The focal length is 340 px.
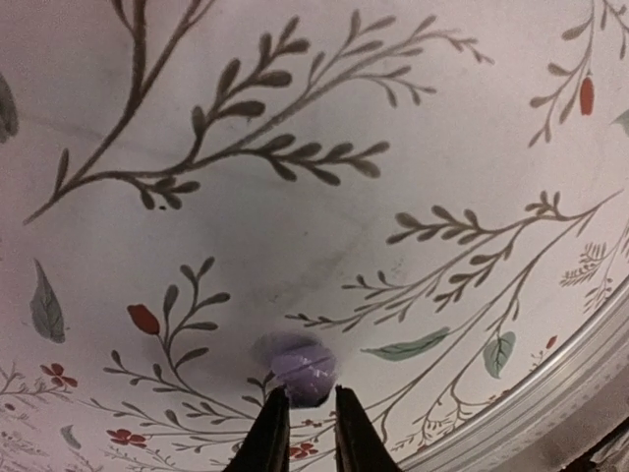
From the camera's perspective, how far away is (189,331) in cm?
8.3

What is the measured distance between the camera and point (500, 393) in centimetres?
13.1

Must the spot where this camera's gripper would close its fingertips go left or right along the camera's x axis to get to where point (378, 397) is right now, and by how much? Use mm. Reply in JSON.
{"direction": "right", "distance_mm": 24}

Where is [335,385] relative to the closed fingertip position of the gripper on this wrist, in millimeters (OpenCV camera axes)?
(8, -1, 9)

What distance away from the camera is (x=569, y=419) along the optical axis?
0.188 metres

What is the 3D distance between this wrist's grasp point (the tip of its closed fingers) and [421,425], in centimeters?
7.2

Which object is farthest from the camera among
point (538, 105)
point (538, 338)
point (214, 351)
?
point (538, 338)

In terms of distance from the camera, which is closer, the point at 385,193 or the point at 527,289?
the point at 385,193

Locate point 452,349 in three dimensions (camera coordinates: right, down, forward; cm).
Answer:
(4.8, 4.0, 10.3)

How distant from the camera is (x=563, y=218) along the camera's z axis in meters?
0.082

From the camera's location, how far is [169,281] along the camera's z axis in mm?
75

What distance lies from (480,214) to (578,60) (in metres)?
0.050

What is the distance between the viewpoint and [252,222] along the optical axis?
70 mm

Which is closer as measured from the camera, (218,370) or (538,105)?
(538,105)

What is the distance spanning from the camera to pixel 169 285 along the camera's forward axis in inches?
2.96

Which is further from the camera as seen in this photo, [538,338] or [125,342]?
[538,338]

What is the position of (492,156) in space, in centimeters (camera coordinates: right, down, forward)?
(4.2, -1.7, 6.9)

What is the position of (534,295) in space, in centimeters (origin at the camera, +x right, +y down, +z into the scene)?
(7.7, 2.2, 9.7)

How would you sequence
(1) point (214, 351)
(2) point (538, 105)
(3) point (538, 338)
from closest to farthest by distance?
(2) point (538, 105), (1) point (214, 351), (3) point (538, 338)

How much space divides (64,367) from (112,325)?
0.118ft

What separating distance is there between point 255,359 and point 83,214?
0.060 m

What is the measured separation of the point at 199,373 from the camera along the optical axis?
92 mm

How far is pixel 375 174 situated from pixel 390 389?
0.082 meters

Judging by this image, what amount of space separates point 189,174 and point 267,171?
0.016 m

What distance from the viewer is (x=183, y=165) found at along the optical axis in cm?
6.2

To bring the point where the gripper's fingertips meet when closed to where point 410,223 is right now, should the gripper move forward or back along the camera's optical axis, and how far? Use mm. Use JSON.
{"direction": "back", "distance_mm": 18}

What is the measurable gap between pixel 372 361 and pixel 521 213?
2.45 inches
